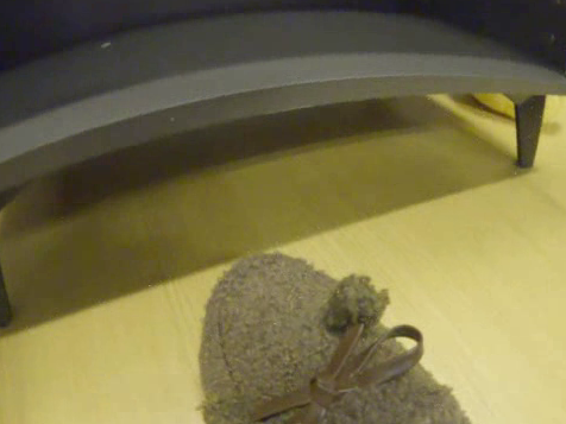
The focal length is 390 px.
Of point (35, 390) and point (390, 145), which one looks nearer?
point (35, 390)

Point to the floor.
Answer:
(56, 365)

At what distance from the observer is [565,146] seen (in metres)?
0.353

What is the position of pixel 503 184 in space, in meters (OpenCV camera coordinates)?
(0.182, -0.033, 0.278)

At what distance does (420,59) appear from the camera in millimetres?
201

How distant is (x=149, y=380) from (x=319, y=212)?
15.6cm

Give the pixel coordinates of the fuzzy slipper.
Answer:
(318, 388)

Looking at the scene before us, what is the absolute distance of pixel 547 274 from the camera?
0.199m

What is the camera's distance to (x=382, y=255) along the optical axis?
21.7cm

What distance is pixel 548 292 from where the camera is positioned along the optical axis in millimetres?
188

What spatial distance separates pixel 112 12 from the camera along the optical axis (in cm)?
28.1

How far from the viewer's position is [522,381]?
0.143 metres

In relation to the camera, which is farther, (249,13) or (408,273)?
(249,13)

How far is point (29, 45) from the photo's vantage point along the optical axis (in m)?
0.262

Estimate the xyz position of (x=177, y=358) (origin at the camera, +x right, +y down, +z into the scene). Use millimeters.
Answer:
(-52, 79, 167)

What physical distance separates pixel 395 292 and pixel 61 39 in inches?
14.35

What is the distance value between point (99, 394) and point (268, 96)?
17.3 cm

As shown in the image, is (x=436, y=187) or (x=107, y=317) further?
(x=436, y=187)

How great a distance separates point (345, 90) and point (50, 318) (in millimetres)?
208
